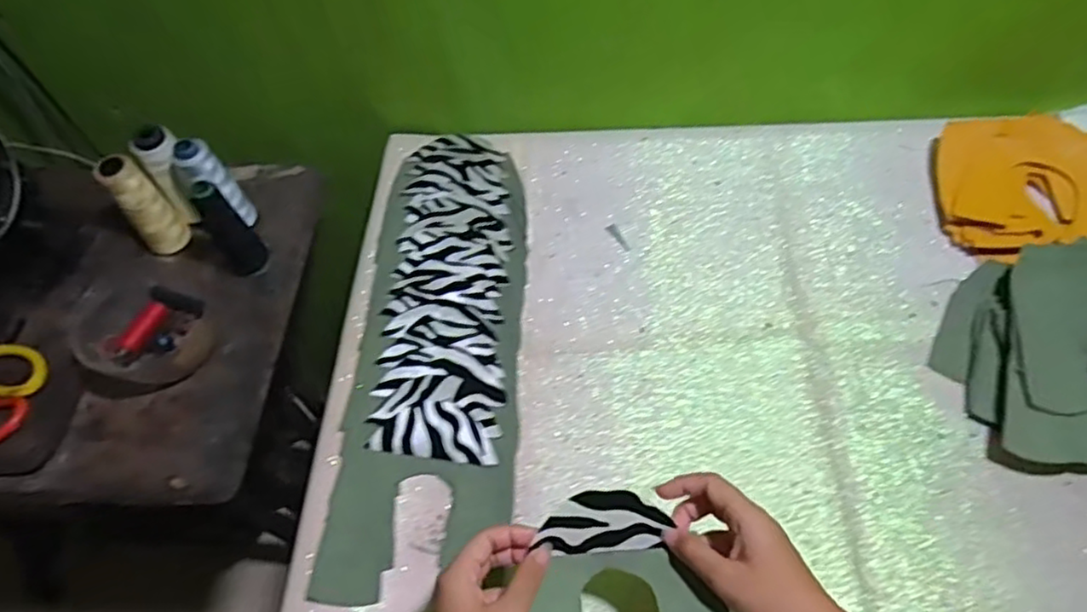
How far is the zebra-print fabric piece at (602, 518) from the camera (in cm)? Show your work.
Edge pixels: (536, 534), (674, 524)
Physical size ≈ 9.3 cm
Size in pixels = √((674 − 536)² + (534 − 524)²) = 138 px
Focal length ≈ 660 px
Distance from the camera = focal length × physical size / size in pixels = 660 × 9.3 / 138 = 44.5 cm
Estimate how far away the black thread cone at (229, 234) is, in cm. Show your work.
Edge pixels: (196, 181), (258, 271)
Physical size ≈ 10.7 cm
Size in pixels = √((258 − 196)² + (271 − 181)²) = 109 px
Distance from the camera = focal length × physical size / size in pixels = 660 × 10.7 / 109 = 64.8 cm
